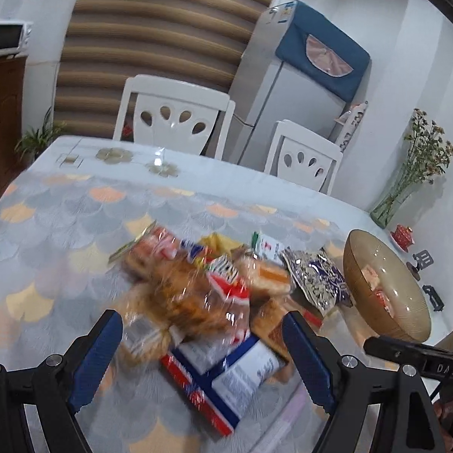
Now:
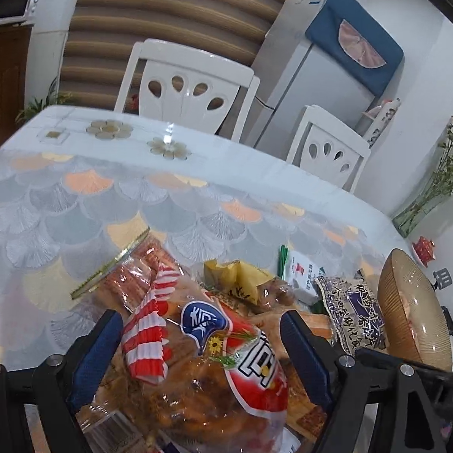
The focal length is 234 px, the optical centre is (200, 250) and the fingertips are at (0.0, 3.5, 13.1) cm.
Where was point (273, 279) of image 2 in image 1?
[241, 245]
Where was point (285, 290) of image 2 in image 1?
[253, 254]
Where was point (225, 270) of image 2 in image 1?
[208, 241]
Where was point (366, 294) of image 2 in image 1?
[325, 261]
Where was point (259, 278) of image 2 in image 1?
[232, 245]
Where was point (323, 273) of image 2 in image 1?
[288, 249]
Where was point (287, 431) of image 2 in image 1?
[263, 345]
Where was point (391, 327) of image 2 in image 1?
[358, 292]
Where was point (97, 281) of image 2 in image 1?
[125, 250]
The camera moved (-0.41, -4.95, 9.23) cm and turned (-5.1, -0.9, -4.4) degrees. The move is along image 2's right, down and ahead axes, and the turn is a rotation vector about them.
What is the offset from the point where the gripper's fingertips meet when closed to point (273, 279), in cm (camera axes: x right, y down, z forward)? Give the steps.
Match in image 1: (241, 245)
Lens distortion: small
Corrected for the turn = (241, 245) rotated by (5.1, 0.9, 4.4) degrees = (246, 227)
Shift in y = 227 - 279 = -52 px
Pixels from centre = 227 - 250 = -23 px
Depth = (focal length × move down - pixels from centre × move ahead) / shift = (234 × (-4.95) - (-23) × 9.23) / (-52) = (-1158.3 - (-212.29)) / (-52) = -946.01 / (-52) = 18.2 cm
Right of the camera ≈ 5.9 cm
Down from the camera ≈ 2.3 cm
From the fingertips = (right, down, depth) - fingertips = (5.9, 2.3, 18.2) - (0.0, 3.5, 13.1) = (5.9, -1.2, 5.1) cm
Is that point where the fingertips would close? no
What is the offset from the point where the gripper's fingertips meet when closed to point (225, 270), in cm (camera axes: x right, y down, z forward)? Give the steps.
Match in image 1: (208, 241)
Lens distortion: small
Corrected for the turn = (208, 241) rotated by (5.1, 0.9, 4.4) degrees = (213, 221)
Shift in y = 221 - 270 = -49 px
Pixels from centre = 221 - 250 = -29 px
Depth = (focal length × move down - pixels from centre × move ahead) / shift = (234 × (-4.95) - (-29) × 9.23) / (-49) = (-1158.3 - (-267.67)) / (-49) = -890.63 / (-49) = 18.2 cm
Right of the camera = (x - centre x) × depth / focal length = (225 - 200) × 18.2 / 234 = 1.9 cm
Down from the camera = (y - centre y) × depth / focal length = (270 - 250) × 18.2 / 234 = 1.6 cm
From the fingertips = (right, down, depth) - fingertips = (1.9, 1.6, 18.2) - (0.0, 3.5, 13.1) = (1.9, -1.9, 5.1) cm
Is that point where the fingertips would close? no
